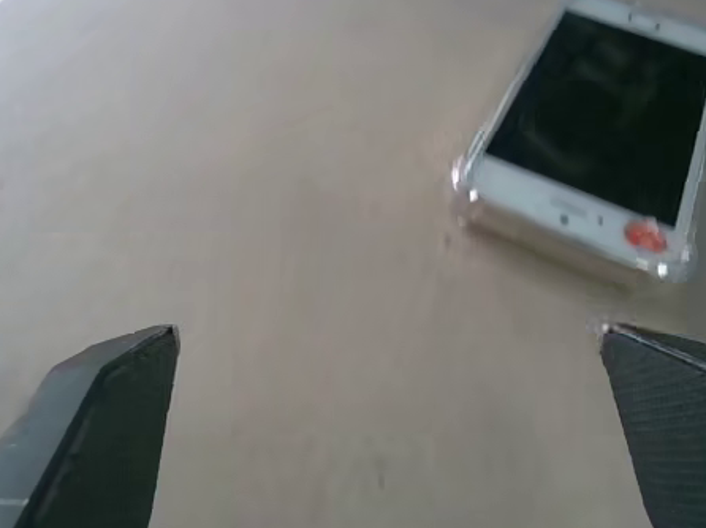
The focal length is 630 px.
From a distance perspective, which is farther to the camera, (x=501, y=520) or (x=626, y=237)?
(x=626, y=237)

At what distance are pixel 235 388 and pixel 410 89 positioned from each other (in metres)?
0.116

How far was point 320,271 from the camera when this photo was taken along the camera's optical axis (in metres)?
0.148

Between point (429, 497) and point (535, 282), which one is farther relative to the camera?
point (535, 282)

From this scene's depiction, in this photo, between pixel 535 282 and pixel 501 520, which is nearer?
pixel 501 520

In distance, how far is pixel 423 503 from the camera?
0.113 meters

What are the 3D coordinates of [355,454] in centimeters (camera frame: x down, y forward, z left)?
(3.7, 11.8, 0.0)

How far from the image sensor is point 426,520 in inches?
4.35

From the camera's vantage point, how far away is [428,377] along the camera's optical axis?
0.131 metres

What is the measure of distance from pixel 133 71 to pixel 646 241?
15.1 cm

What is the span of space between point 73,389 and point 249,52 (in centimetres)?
15.6

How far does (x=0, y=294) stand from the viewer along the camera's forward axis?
5.24 inches

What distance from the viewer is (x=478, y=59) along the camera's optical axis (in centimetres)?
21.4

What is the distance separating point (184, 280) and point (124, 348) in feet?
0.195

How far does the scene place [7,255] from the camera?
0.461 feet

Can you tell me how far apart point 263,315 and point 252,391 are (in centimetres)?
2.0

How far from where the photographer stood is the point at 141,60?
19.3 cm

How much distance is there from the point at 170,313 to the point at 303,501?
0.052 m

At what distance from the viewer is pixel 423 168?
0.175 meters

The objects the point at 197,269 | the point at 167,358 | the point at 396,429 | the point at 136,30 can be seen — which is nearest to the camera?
the point at 167,358

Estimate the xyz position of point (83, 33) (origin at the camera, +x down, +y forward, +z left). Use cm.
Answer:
(-7.3, 19.9, 8.5)

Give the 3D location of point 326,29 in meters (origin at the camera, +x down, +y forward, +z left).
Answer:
(-0.079, 0.216, 0.009)

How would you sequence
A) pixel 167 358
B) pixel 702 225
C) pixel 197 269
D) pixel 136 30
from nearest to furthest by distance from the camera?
pixel 167 358, pixel 197 269, pixel 702 225, pixel 136 30
